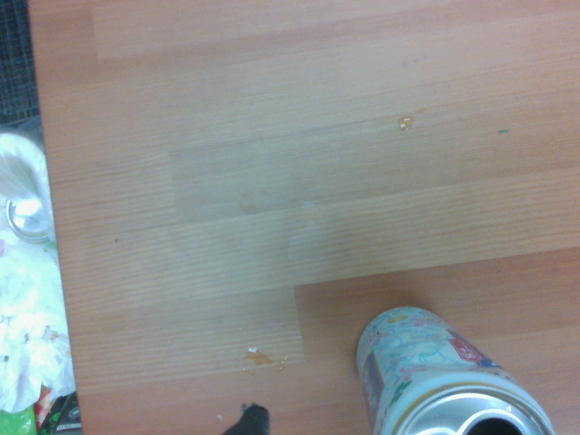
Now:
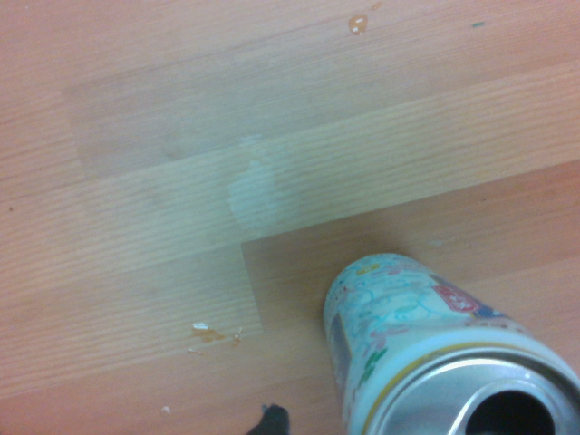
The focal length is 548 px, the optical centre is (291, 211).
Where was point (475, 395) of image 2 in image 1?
[471, 418]
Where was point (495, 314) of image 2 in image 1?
[493, 365]
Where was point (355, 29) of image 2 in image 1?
[402, 126]
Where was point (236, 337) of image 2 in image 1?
[283, 363]
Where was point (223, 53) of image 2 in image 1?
[296, 134]
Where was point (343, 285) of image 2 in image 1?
[377, 330]
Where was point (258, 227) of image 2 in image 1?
[310, 274]
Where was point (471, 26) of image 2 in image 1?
[497, 131]
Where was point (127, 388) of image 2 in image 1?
[190, 395]
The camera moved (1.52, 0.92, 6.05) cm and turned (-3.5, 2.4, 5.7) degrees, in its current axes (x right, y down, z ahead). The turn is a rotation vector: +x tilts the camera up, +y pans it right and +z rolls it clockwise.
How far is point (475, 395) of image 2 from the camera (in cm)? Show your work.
Match in image 1: (471, 418)
Lens distortion: small
Without the rotation = (471, 418) rotated by (3.5, -2.4, -5.7) degrees = (460, 361)
Parallax in y = 361 - 395 = -34 px
Pixels from centre = 361 - 211 = 150 px
Depth = (focal length * move down - pixels from centre * move ahead) / parallax = (548 * 0.92 - 150 * 6.05) / (-34) = (504.16 - 907.5) / (-34) = -403.34 / (-34) = 11.9 cm
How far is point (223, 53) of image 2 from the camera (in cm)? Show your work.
Match in image 1: (296, 134)
Lens distortion: small
Without the rotation = (296, 134) rotated by (3.5, -2.4, -5.7) degrees = (264, 101)
Parallax in y = 101 - 53 = 48 px
Pixels from centre = 101 - 211 = -110 px
Depth = (focal length * move down - pixels from centre * move ahead) / parallax = (548 * 0.92 - (-110) * 6.05) / 48 = (504.16 - (-665.5)) / 48 = 1169.66 / 48 = 24.4 cm
